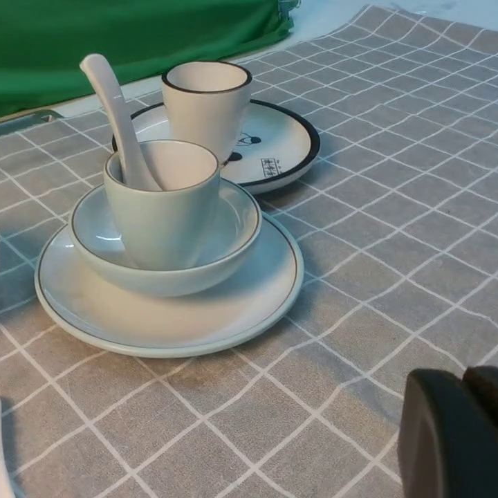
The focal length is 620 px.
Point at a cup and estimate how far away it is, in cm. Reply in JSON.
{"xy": [205, 87], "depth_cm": 55.0}
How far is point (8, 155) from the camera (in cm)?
58.9
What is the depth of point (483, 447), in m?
0.090
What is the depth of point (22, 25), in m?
0.634
